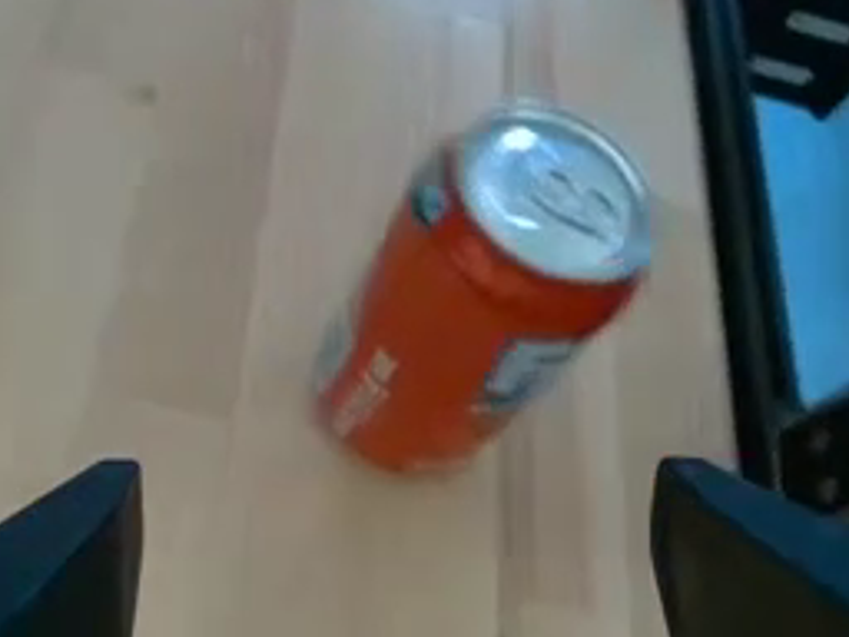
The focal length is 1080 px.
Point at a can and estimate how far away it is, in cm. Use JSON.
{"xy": [519, 240], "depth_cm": 26.0}
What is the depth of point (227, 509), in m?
0.338
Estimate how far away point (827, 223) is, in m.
1.731
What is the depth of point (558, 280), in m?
0.259
